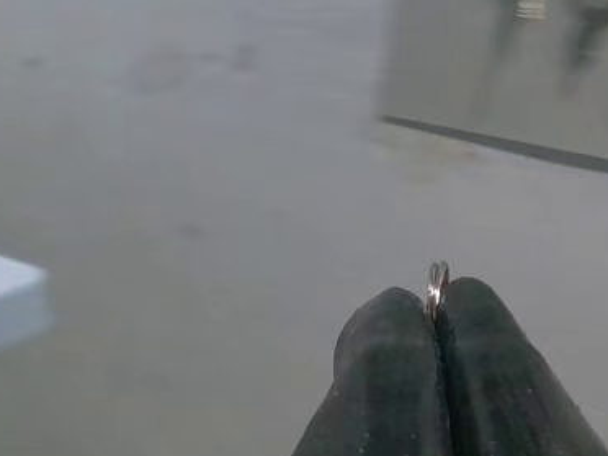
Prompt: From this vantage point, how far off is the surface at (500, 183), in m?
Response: 0.59 metres from the camera.

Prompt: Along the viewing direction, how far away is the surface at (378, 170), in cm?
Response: Maybe 65 centimetres.

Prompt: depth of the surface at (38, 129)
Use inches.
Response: 35 inches from the camera.

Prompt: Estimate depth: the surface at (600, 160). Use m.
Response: About 0.54 metres.

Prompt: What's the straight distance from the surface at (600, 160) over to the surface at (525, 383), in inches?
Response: It comes to 21 inches.

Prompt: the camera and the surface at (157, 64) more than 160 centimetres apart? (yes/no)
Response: No

